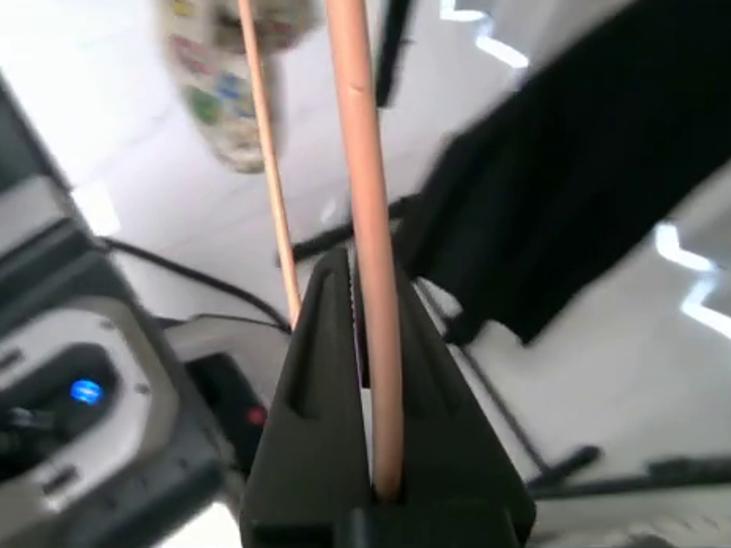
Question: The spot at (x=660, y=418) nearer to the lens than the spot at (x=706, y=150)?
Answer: Nope.

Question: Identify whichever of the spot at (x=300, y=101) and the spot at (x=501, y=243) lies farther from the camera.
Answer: The spot at (x=300, y=101).

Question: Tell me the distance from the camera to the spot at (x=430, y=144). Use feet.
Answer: 4.7 ft.

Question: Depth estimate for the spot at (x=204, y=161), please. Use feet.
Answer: 4.5 ft.

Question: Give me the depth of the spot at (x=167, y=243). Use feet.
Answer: 4.2 ft.

